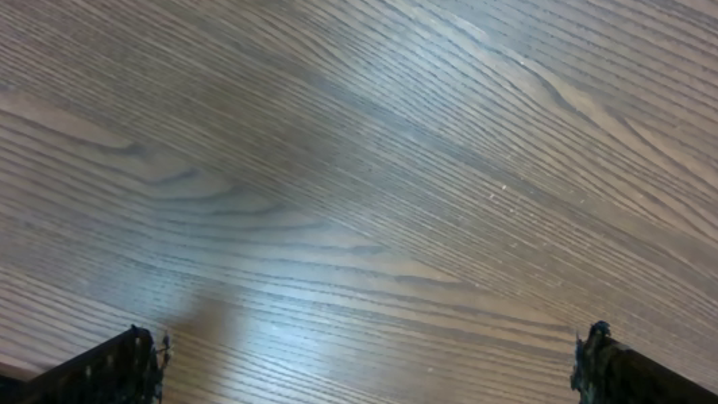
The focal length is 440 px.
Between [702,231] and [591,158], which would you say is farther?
[702,231]

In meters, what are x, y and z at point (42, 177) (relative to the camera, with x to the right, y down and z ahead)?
(-0.206, -0.016, 0.290)

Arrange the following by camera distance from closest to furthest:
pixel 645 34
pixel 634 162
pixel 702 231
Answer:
pixel 645 34 → pixel 634 162 → pixel 702 231

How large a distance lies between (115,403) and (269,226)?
23.1cm

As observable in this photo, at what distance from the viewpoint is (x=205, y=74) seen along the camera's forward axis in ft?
0.917

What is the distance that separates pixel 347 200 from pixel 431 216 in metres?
0.063

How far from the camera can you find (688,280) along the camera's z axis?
14.06 inches

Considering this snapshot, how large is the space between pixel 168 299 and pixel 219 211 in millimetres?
79

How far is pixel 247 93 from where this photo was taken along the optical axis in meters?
0.285

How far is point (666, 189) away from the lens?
0.330m

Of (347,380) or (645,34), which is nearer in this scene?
(645,34)

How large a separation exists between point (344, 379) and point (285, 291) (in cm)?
9.3

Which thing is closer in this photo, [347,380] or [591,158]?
[591,158]

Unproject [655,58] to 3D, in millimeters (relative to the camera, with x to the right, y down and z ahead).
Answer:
(209, -101, 299)

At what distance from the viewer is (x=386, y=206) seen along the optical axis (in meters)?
0.315

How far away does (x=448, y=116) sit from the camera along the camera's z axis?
0.300 m

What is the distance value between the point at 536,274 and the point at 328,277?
164 millimetres

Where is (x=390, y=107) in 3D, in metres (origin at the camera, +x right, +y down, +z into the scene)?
(0.021, -0.064, 0.295)

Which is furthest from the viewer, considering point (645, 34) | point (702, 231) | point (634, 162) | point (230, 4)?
point (702, 231)

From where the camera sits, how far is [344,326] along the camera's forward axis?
1.124ft

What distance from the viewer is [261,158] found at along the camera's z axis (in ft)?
0.978

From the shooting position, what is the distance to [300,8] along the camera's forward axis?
27.2cm

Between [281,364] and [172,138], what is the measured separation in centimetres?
18.9
